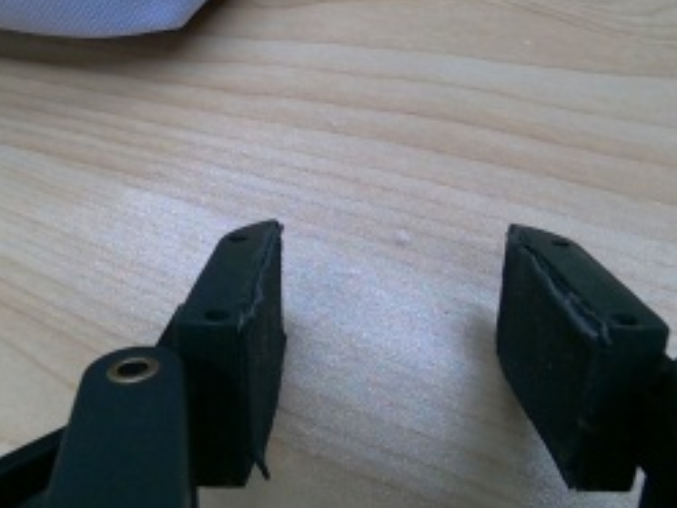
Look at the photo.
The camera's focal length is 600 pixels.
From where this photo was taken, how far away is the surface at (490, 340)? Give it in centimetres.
About 10.9 centimetres.
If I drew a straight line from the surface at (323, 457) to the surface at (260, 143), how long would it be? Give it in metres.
About 0.069 metres.
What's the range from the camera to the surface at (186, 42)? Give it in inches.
About 5.9 inches.
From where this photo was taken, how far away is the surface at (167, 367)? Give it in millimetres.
About 67 millimetres.
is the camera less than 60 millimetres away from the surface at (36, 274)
No.
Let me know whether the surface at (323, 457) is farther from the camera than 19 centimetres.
No.
